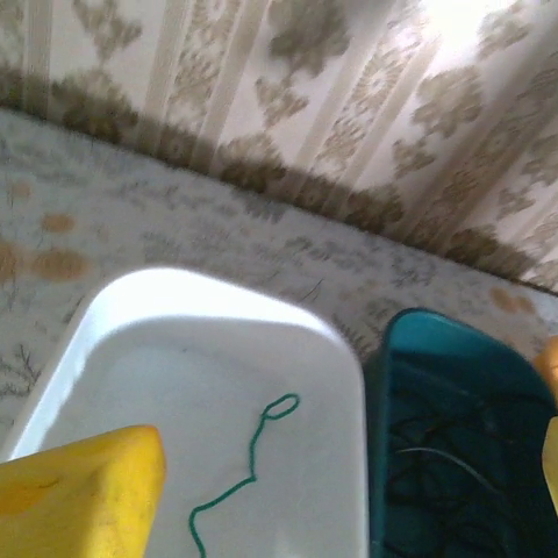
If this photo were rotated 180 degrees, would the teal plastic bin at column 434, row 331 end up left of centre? yes
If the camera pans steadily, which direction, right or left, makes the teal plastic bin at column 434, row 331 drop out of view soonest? left
